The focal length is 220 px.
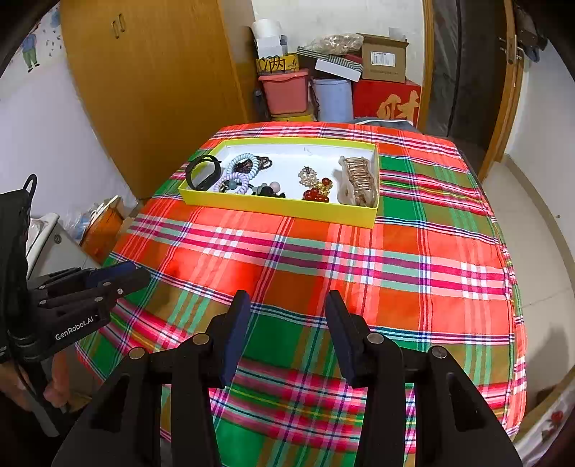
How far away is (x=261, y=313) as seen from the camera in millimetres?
201

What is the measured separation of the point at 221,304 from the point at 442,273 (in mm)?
237

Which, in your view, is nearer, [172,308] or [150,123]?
[172,308]

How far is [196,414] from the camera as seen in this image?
4.3cm

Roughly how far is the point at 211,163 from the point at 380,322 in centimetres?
35.8

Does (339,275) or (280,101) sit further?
(280,101)

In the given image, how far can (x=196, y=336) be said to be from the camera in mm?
76

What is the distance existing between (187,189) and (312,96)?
36.91 inches

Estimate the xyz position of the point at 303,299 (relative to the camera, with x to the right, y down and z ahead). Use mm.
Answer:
(17, 55, 205)

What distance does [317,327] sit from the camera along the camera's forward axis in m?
0.186

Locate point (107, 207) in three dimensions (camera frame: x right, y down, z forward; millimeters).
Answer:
(-775, -147, 719)

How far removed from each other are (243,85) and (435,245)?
0.823 m

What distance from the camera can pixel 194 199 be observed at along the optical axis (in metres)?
0.303

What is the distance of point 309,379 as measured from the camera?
0.518 ft

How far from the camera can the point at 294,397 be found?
0.490 feet

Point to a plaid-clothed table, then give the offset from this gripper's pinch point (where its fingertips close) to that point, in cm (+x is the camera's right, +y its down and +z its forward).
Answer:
(413, 258), offset (13.7, -1.8, 8.3)

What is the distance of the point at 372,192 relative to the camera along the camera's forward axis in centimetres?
22.2

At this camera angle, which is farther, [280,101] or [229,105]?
[280,101]
